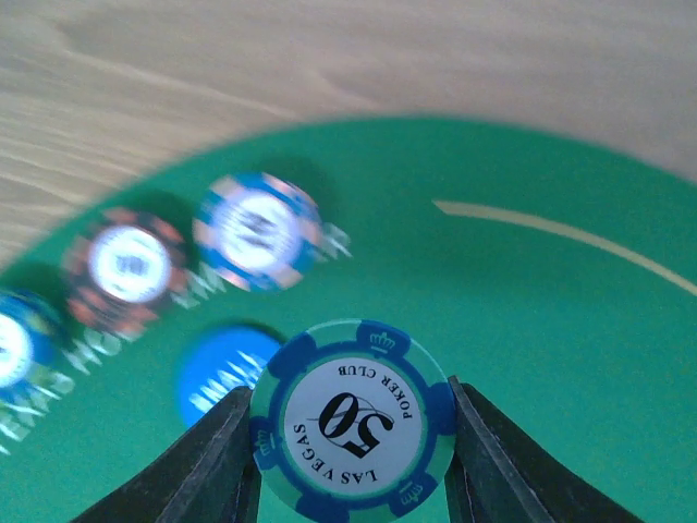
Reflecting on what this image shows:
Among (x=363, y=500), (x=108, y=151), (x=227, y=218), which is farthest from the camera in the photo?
(x=108, y=151)

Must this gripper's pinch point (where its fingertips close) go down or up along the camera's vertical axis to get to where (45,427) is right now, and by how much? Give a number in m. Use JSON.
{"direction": "down", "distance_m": 0.032}

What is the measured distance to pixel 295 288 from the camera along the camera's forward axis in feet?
0.544

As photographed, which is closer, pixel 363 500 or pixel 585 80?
pixel 363 500

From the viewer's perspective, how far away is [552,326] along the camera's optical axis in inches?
6.47

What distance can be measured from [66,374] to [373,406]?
0.481ft

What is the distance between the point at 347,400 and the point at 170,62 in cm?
15.7

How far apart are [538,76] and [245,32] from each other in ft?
0.387

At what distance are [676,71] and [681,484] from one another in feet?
0.527

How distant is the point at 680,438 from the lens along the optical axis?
163 mm

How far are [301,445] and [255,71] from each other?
14.6 cm

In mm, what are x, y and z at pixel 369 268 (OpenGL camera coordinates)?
(8, -2, -166)

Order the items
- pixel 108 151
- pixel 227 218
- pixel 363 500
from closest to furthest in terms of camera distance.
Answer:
pixel 363 500, pixel 227 218, pixel 108 151

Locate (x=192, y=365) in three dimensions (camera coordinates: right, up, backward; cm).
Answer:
(-6.1, -3.9, -16.3)

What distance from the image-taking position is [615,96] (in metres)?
0.167

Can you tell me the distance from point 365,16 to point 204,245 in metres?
0.110

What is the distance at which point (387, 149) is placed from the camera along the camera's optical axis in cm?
16.6

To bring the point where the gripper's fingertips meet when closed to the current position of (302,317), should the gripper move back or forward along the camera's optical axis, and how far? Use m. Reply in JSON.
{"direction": "forward", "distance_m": 0.070}

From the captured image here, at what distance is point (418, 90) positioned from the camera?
6.62 inches

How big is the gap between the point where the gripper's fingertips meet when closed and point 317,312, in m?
0.073

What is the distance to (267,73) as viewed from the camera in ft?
0.555

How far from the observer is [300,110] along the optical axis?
0.554 ft

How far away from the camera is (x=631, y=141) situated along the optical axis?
0.166m

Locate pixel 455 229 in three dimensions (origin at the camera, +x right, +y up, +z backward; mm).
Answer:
(41, 13, -165)

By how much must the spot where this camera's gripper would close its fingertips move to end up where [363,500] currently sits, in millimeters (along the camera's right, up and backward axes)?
(2, -11, 18)
